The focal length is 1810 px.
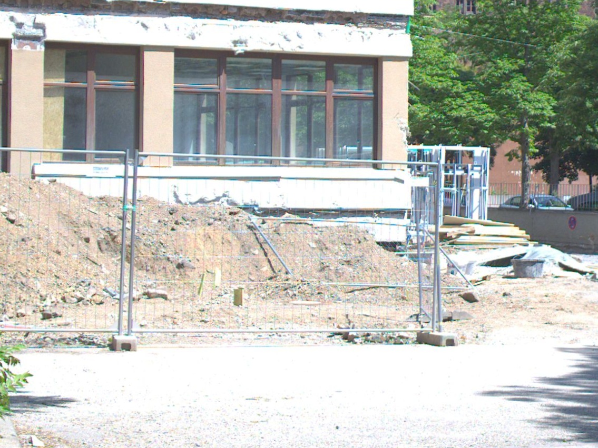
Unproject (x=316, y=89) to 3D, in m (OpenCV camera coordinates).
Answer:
(0.39, -3.02, 40.57)

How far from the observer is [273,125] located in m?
48.6

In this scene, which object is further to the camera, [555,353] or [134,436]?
[555,353]

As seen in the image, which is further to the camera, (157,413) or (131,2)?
(131,2)

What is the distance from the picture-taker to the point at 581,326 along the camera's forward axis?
21.9 m

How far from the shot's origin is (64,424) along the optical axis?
11.4 meters

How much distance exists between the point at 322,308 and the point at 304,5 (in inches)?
698

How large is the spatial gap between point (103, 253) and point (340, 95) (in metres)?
14.9

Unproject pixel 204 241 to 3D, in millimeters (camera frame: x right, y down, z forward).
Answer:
(-1471, 269, 28076)

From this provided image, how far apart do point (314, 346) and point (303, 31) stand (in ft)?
73.4

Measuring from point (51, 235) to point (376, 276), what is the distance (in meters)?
5.74

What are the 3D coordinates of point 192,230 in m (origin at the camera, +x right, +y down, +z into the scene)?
(-1.67, 0.10, 28.20)

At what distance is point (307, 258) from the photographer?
2860 cm

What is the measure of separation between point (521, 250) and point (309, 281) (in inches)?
621

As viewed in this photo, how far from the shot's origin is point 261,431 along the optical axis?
457 inches

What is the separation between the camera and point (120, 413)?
12407 millimetres

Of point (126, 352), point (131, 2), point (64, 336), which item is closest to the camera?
point (126, 352)

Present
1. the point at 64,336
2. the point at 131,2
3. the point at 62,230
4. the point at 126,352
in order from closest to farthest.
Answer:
the point at 126,352
the point at 64,336
the point at 62,230
the point at 131,2

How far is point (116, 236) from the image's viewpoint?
27.6 metres

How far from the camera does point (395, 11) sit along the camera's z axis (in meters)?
41.2

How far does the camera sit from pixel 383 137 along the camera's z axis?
1631 inches

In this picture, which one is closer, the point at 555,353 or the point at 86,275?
the point at 555,353

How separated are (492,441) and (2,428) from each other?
2977 mm
